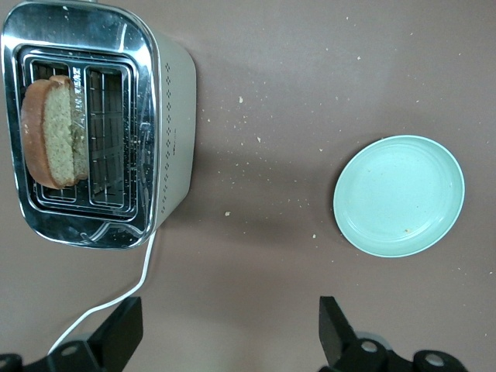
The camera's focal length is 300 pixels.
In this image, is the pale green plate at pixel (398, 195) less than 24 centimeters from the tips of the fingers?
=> no
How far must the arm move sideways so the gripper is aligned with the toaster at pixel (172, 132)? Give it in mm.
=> About 78 millimeters left.
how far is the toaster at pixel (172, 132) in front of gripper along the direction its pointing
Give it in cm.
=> 18.6 centimeters in the pointing direction.
